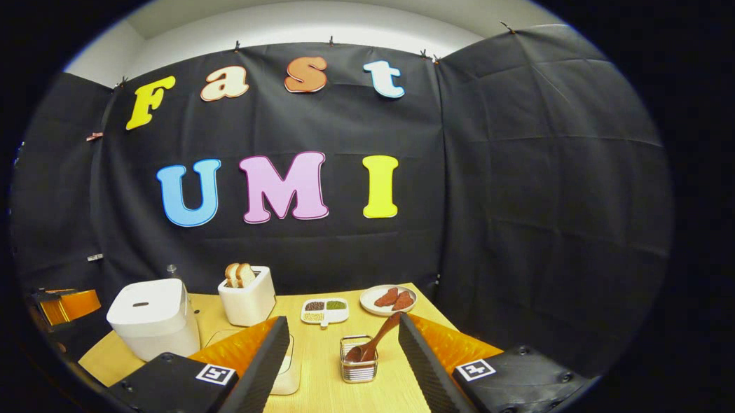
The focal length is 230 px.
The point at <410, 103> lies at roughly 40.1 inches from the camera.
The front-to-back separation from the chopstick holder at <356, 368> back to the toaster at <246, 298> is 7.9 inches.
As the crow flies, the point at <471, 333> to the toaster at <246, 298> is 39.7 inches.
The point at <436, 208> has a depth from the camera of 43.5 inches.
